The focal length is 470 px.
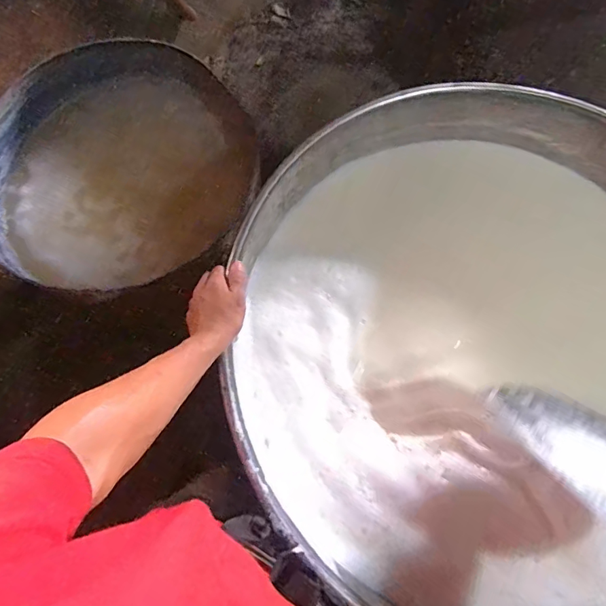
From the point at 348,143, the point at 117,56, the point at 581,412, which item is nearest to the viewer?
the point at 581,412

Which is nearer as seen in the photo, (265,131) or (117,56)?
(117,56)

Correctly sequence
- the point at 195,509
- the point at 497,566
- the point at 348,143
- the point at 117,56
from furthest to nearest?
the point at 117,56, the point at 348,143, the point at 497,566, the point at 195,509

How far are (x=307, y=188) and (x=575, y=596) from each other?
0.679 metres

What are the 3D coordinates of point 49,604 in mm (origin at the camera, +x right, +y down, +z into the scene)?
(-137, 159, 267)

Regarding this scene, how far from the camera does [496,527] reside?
0.707 meters

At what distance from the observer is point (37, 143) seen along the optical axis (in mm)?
968

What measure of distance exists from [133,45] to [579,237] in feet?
3.266

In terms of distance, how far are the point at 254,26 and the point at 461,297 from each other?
4.712 ft

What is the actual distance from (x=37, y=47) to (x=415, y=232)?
1.076 meters

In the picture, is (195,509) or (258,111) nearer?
(195,509)

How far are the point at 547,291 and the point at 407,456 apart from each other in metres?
0.378

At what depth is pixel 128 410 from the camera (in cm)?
44.1

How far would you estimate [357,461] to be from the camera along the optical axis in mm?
710

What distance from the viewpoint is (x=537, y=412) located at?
52.3 centimetres

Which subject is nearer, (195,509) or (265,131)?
(195,509)

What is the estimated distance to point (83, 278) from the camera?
0.946 meters

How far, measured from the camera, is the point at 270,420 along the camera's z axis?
0.714m

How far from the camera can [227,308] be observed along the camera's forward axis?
1.988 feet

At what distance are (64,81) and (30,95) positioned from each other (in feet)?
0.257

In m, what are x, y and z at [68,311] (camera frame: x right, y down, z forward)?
(-0.405, 0.011, 0.793)

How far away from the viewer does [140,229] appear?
3.172 ft

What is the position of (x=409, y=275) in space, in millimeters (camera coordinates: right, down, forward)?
(176, -51, 805)
